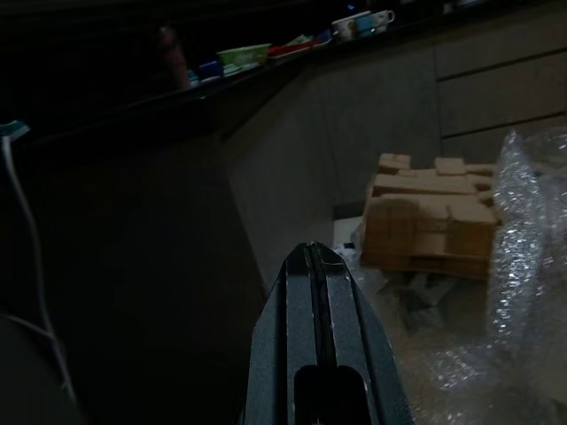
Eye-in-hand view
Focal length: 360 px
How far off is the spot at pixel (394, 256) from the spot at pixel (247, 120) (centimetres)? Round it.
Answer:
30 cm
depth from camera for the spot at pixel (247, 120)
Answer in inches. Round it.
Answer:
22 in
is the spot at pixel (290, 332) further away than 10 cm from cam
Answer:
no
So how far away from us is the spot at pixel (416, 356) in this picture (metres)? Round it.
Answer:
0.42 m
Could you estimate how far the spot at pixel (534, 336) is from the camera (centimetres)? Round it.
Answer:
33 cm
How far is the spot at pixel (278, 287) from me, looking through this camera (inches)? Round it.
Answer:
3 in
